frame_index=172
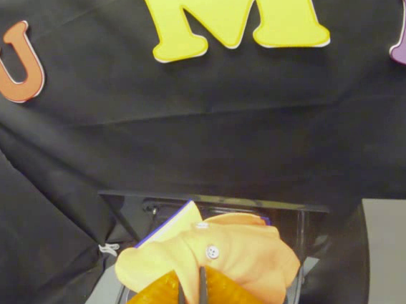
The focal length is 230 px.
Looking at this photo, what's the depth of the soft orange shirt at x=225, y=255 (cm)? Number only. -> 12.5
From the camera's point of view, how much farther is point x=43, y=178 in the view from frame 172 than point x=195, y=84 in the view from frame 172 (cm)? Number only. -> 38.0
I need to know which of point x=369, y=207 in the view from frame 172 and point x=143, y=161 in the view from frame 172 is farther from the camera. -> point x=143, y=161 in the view from frame 172
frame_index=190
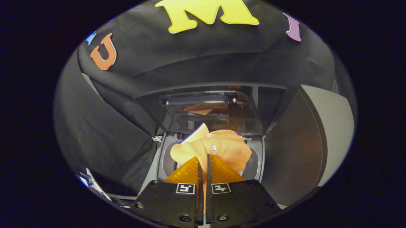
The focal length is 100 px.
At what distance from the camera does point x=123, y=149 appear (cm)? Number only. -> 75.6
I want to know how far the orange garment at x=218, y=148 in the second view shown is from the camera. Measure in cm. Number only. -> 14.0
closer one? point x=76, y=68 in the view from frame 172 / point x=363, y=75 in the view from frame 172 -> point x=363, y=75 in the view from frame 172
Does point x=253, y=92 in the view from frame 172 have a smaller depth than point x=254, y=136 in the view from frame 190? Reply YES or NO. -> NO
